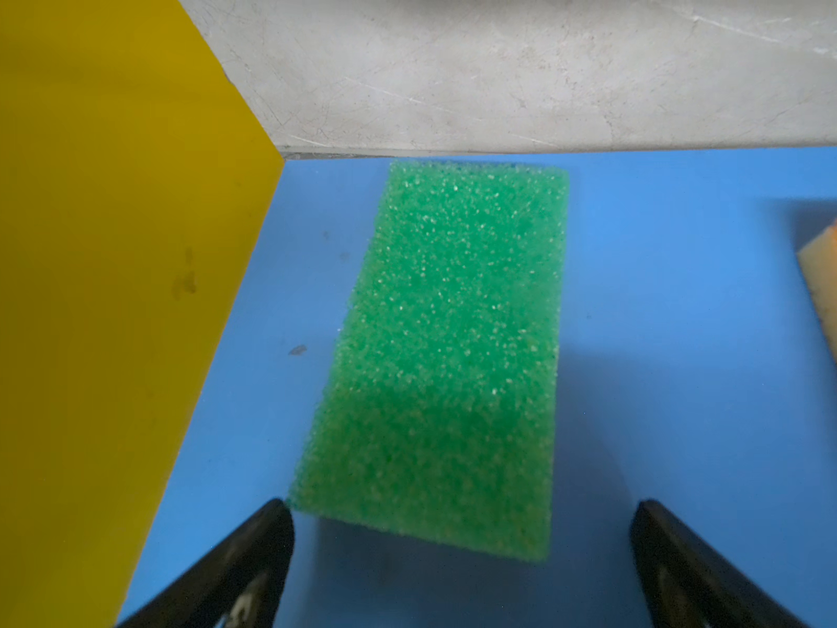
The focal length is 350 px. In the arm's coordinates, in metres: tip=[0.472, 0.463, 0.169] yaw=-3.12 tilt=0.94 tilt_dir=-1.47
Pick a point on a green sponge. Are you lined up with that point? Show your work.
Green sponge: at (428, 456)
Where the gripper would land if lowered vertically: (459, 515)
Error right in the image ≈ -0.007 m
Error up in the image ≈ 0.013 m
Image right, in the arm's axes = (cos(yaw), sin(yaw)) = (cos(-3.12), sin(-3.12)) = (-1.000, -0.022)
Image up, in the arm's axes = (-sin(yaw), cos(yaw)) = (0.022, -1.000)
Move = error right · image right + error up · image up = -0.007 · (-1.000, -0.022) + 0.013 · (0.022, -1.000) = (0.007, -0.013) m
Goal = tip + move = (0.472, 0.463) + (0.007, -0.013) = (0.479, 0.450) m
Distance to move = √(0.007² + (-0.013)²) = 0.015 m
Lined up (within 0.02 m)? 0.015 < 0.02, so yes
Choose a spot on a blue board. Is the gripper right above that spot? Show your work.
Blue board: at (703, 417)
Where the gripper would land if lowered vertically: (459, 515)
Error right in the image ≈ 0.075 m
Error up in the image ≈ 0.024 m
Image right, in the arm's axes = (cos(yaw), sin(yaw)) = (cos(-3.12), sin(-3.12)) = (-1.000, -0.022)
Image up, in the arm's axes = (-sin(yaw), cos(yaw)) = (0.022, -1.000)
Move = error right · image right + error up · image up = 0.075 · (-1.000, -0.022) + 0.024 · (0.022, -1.000) = (-0.074, -0.026) m
Goal = tip + move = (0.472, 0.463) + (-0.074, -0.026) = (0.398, 0.437) m
Distance to move = √((-0.074)² + (-0.026)²) = 0.078 m
Lined up (within 0.02 m)? 0.078 ≥ 0.02, so no
